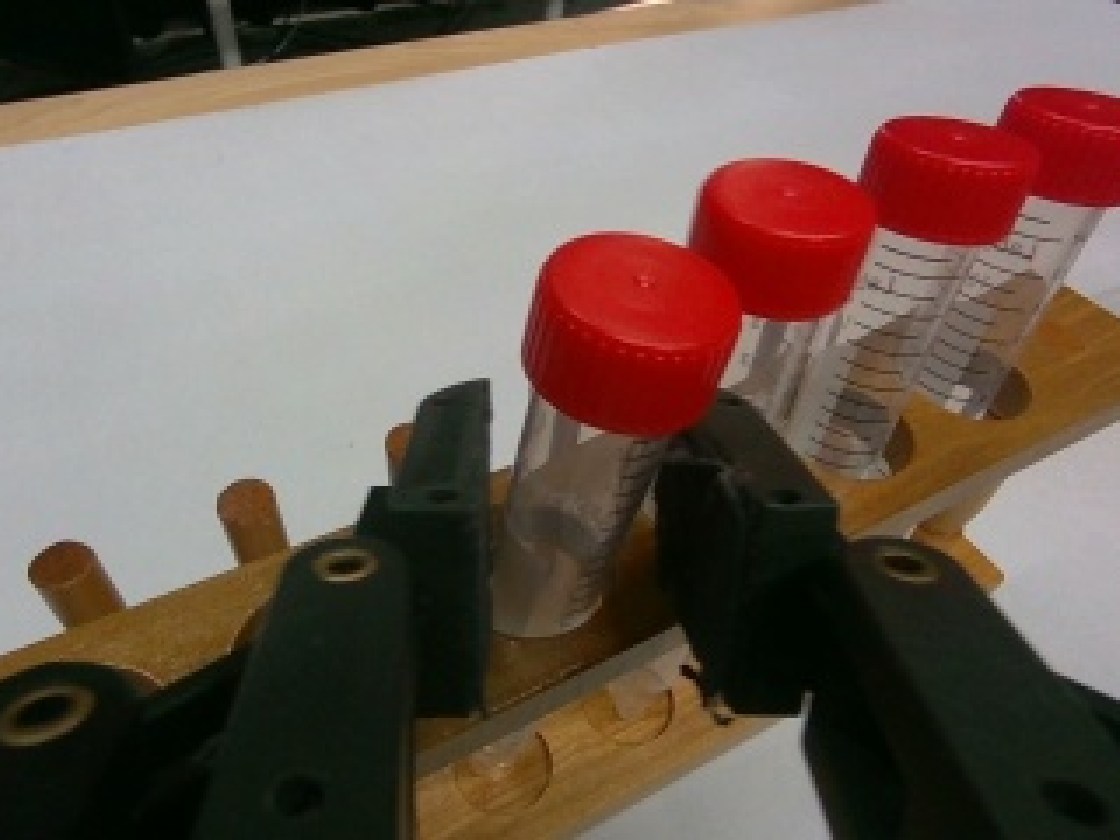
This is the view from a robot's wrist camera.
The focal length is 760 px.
Question: If the image were mistakenly rotated a full 360 degrees, which side of centre would the wooden rack seen at 1097,369 land on, left or right?
Answer: Right.

Question: Within the frame, could more equal-width items be lined up side by side to the right of the wooden rack seen at 1097,369 than to its left?
Answer: No.

